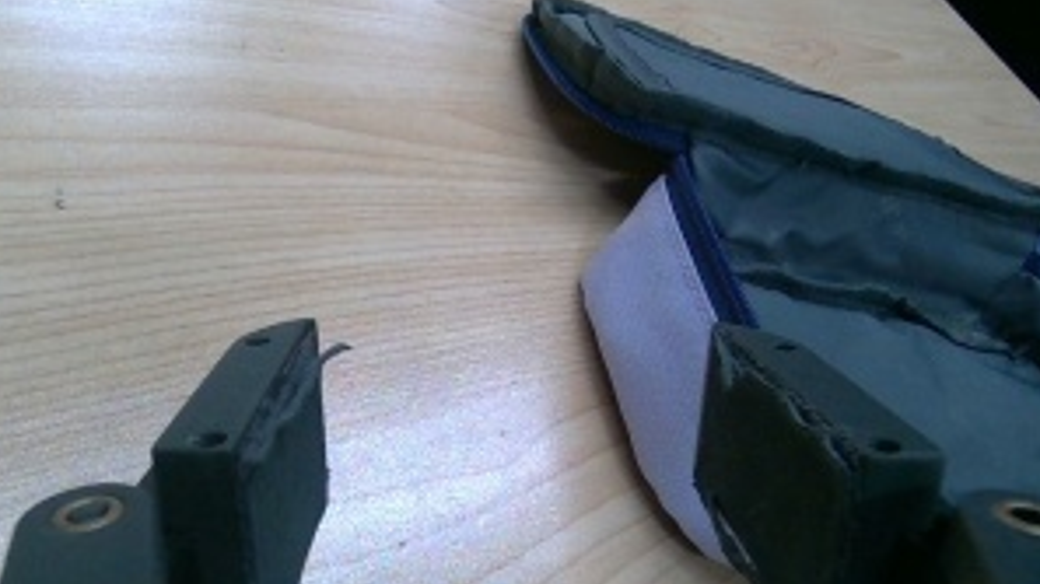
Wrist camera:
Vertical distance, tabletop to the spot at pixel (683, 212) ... 0.037 metres
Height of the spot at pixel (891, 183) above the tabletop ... 0.040 metres
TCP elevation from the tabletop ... 0.062 metres
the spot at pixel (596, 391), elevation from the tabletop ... 0.000 metres
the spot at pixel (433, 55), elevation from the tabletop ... 0.000 metres
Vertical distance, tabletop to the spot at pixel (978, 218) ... 0.040 metres
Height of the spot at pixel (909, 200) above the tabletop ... 0.037 metres
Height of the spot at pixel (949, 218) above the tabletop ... 0.037 metres
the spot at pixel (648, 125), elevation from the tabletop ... 0.030 metres
